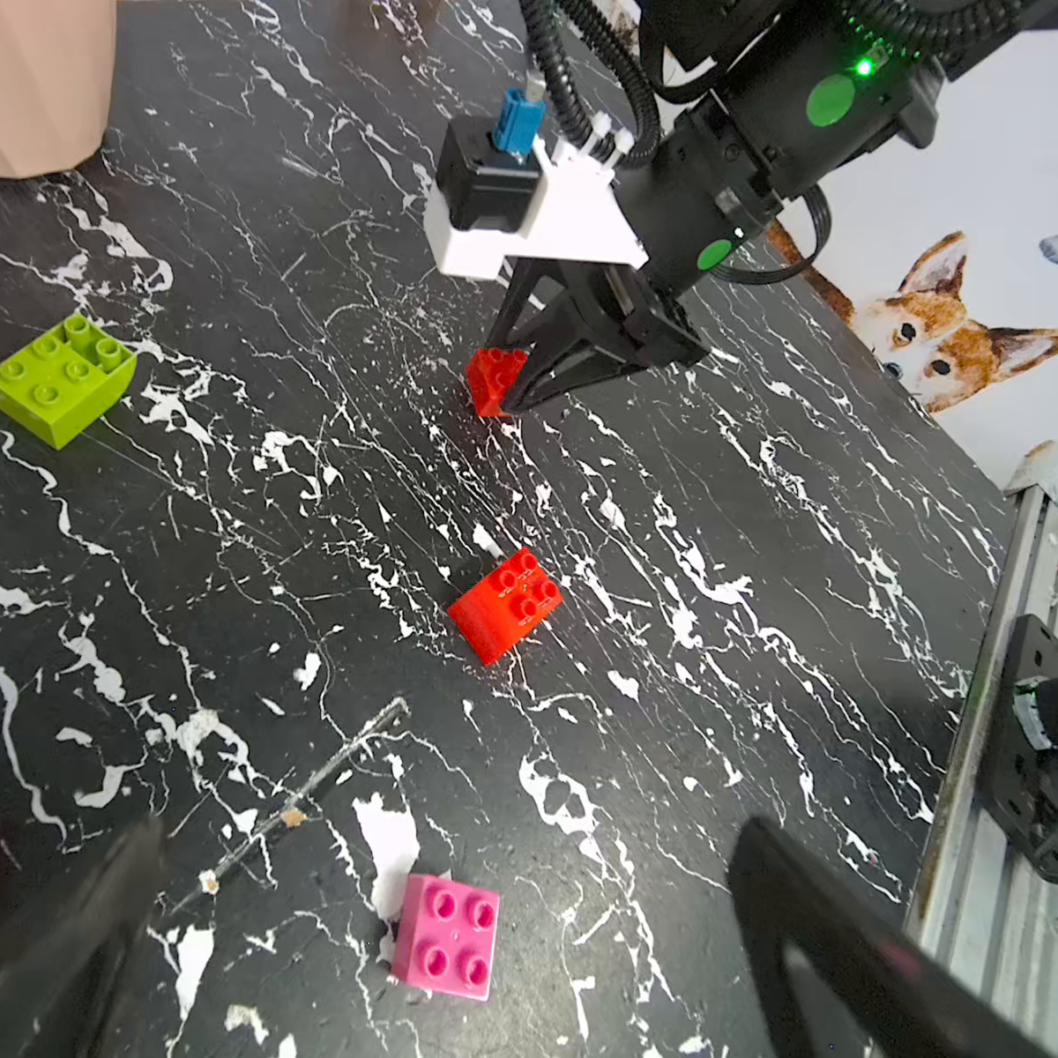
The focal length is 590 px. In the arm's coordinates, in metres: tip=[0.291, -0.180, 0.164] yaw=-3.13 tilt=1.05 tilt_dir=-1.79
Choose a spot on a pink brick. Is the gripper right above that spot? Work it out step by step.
Pink brick: pixel (448, 927)
Going straight down, the gripper lands at: (289, 875)
Gap right in the image ≈ 0.056 m
Gap up in the image ≈ -0.016 m
Image right, in the arm's axes = (cos(yaw), sin(yaw)) = (cos(-3.13), sin(-3.13)) = (-1.000, -0.012)
Image up, in the arm's axes = (-sin(yaw), cos(yaw)) = (0.012, -1.000)
Move = gap right * image right + gap up * image up = 0.056 * (-1.000, -0.012) + (-0.016) * (0.012, -1.000) = (-0.056, 0.015) m
Goal = tip + move = (0.291, -0.180) + (-0.056, 0.015) = (0.235, -0.165) m
Length of the move = sqrt((-0.056)^2 + 0.015^2) = 0.058 m
Lined up (within 0.02 m)? 0.058 >= 0.02, so no
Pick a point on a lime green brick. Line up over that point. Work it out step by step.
Lime green brick: pixel (60, 383)
Going straight down, the gripper lands at: (289, 875)
Gap right in the image ≈ -0.120 m
Gap up in the image ≈ 0.164 m
Image right, in the arm's axes = (cos(yaw), sin(yaw)) = (cos(-3.13), sin(-3.13)) = (-1.000, -0.012)
Image up, in the arm's axes = (-sin(yaw), cos(yaw)) = (0.012, -1.000)
Move = gap right * image right + gap up * image up = -0.120 * (-1.000, -0.012) + 0.164 * (0.012, -1.000) = (0.122, -0.163) m
Goal = tip + move = (0.291, -0.180) + (0.122, -0.163) = (0.413, -0.343) m
Length of the move = sqrt(0.122^2 + (-0.163)^2) = 0.204 m
Lined up already (within 0.02 m)? 0.204 >= 0.02, so no
